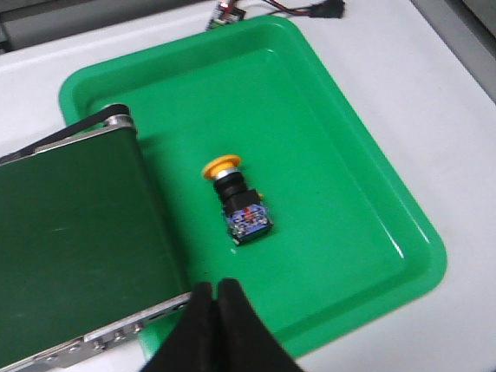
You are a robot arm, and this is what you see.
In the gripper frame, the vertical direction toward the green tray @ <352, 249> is down.
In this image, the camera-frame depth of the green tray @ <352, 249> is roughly 15.1in.
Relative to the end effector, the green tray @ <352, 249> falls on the right.
